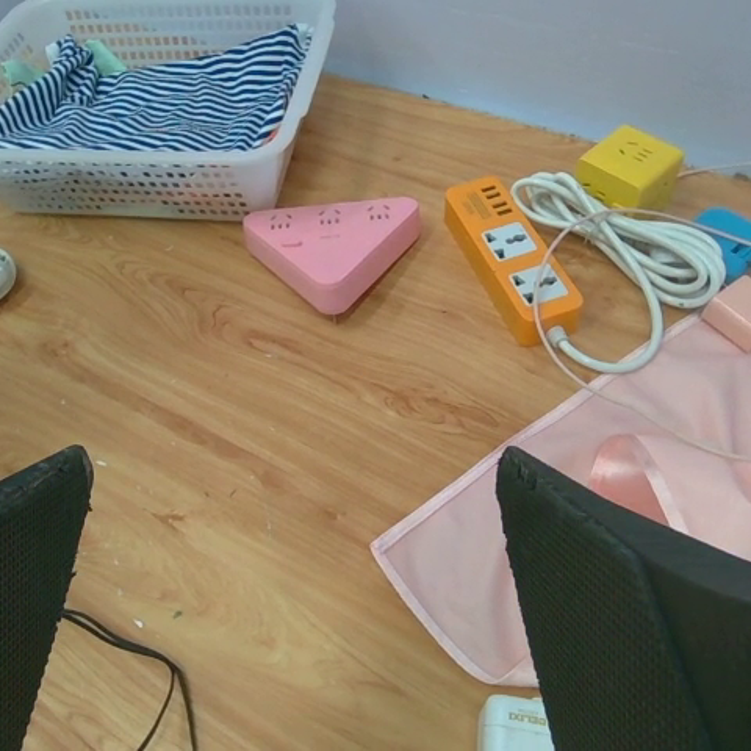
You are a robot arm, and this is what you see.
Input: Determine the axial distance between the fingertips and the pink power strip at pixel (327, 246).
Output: 34 centimetres.
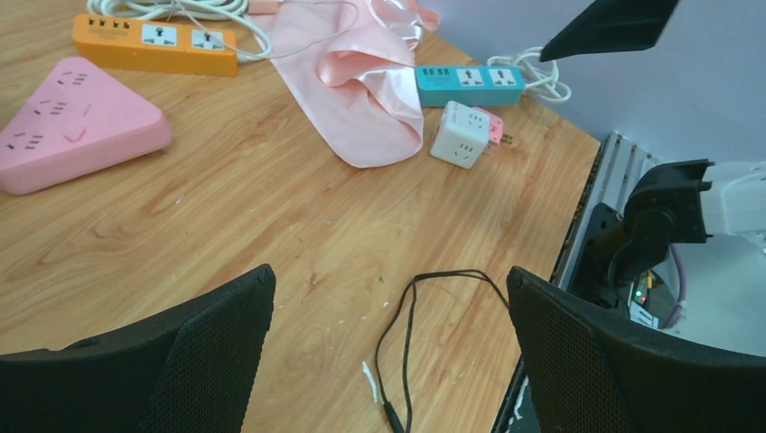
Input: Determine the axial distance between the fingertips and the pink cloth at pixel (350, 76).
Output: 39 centimetres.
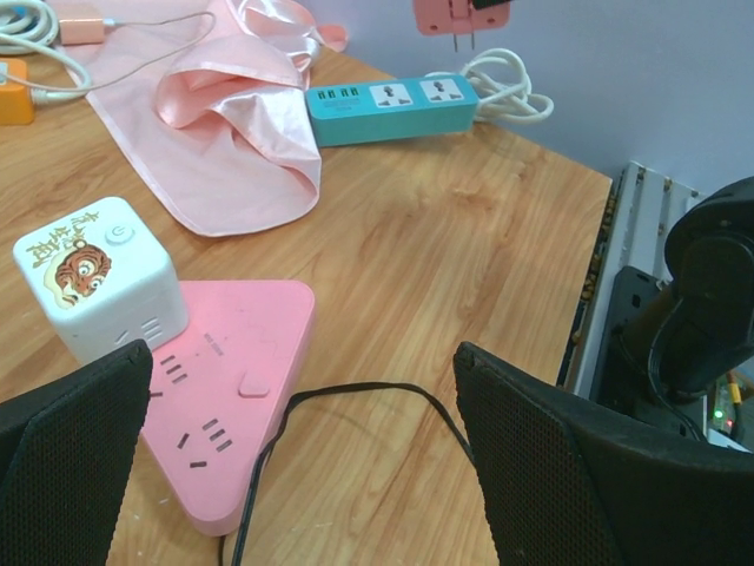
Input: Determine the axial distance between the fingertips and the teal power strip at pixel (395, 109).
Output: 34 centimetres.
